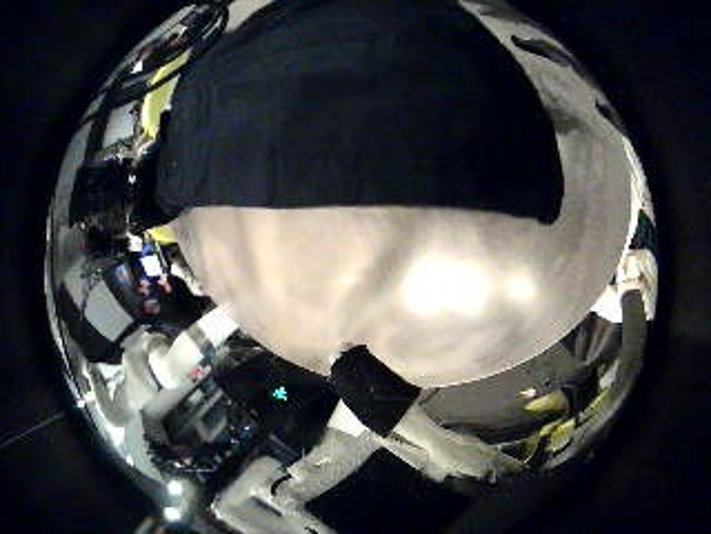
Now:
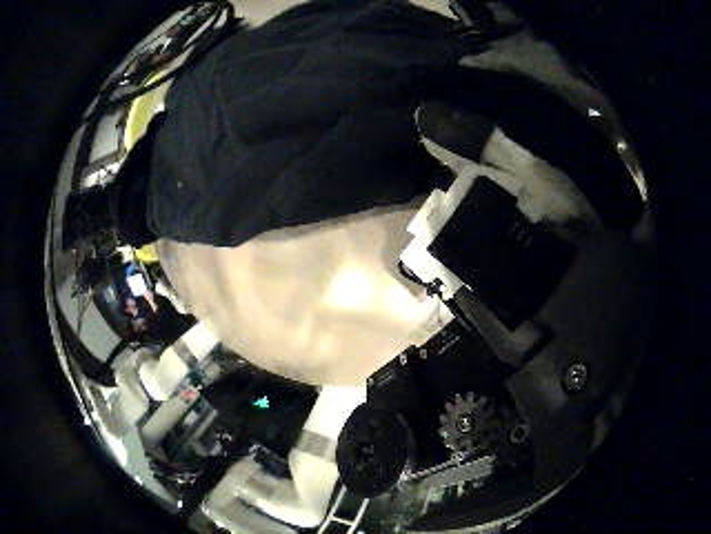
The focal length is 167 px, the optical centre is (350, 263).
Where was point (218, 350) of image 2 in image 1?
[235, 336]
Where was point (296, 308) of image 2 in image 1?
[354, 302]
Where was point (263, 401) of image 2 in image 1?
[280, 392]
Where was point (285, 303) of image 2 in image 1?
[339, 296]
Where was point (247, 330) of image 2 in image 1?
[278, 322]
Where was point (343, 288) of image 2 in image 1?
[426, 282]
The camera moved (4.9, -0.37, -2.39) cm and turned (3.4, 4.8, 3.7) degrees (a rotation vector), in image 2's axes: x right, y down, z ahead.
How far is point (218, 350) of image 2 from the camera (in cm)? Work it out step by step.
Same point in image 1: (235, 336)
Lens distortion: too large to triangulate
Estimated depth ≈ 46.0 cm
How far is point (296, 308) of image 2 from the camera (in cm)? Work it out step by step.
Same point in image 1: (354, 302)
Lens distortion: small
Without the rotation = (354, 302) rotated by (-3.4, -4.8, -3.7) degrees = (343, 313)
Disparity in x = 343 − 296 = 47 px
Pixels from centre = 343 − 350 = -7 px
Depth = (focal length × move right − pixels from centre × move ahead) / disparity = (167 × 4.9 − (-7) × (-2.39)) / 47 = (818.3 − 16.73) / 47 = 801.57 / 47 = 17.1 cm
